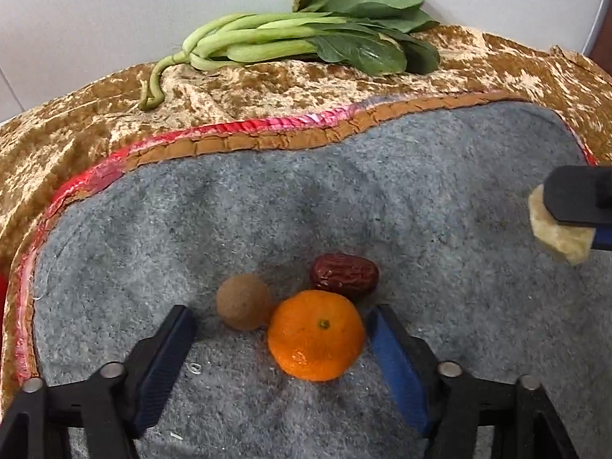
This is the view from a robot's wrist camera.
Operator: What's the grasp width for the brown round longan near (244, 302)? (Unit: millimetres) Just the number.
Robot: 21
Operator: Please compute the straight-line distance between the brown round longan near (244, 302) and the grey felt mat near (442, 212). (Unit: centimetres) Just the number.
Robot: 9.9
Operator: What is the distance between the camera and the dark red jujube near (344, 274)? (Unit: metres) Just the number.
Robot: 0.114
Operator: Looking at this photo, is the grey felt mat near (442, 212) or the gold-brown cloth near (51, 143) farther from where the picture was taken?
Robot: gold-brown cloth
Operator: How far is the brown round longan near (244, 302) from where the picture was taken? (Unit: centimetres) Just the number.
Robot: 10.6
